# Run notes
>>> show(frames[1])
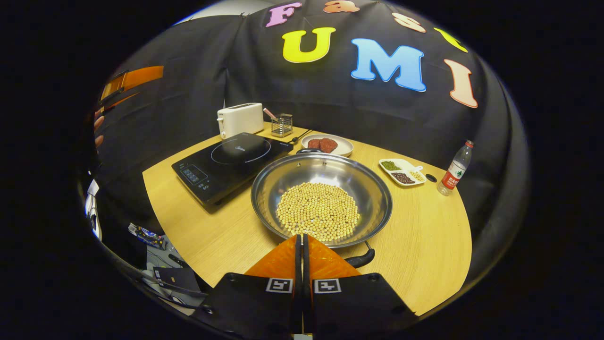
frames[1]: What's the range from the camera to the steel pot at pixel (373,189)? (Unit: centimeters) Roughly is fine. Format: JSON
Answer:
{"estimate_cm": 30}
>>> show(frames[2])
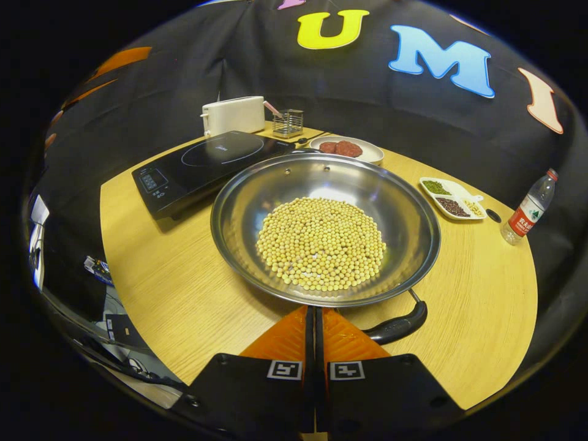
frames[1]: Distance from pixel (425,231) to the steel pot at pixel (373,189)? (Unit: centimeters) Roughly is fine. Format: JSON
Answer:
{"estimate_cm": 19}
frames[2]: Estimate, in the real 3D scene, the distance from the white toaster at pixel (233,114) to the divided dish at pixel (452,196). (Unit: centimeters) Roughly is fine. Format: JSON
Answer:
{"estimate_cm": 68}
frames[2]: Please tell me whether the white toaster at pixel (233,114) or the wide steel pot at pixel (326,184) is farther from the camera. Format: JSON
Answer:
{"estimate": "white toaster"}
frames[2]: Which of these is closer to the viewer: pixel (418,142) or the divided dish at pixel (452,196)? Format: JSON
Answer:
{"estimate": "divided dish at pixel (452,196)"}
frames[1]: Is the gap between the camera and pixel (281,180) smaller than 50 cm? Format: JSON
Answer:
{"estimate": true}
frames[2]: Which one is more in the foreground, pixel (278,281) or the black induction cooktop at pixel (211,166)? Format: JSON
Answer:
{"estimate": "pixel (278,281)"}
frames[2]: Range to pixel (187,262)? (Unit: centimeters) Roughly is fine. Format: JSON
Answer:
{"estimate_cm": 23}
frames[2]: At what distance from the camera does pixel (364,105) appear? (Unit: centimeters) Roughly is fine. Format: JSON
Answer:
{"estimate_cm": 56}
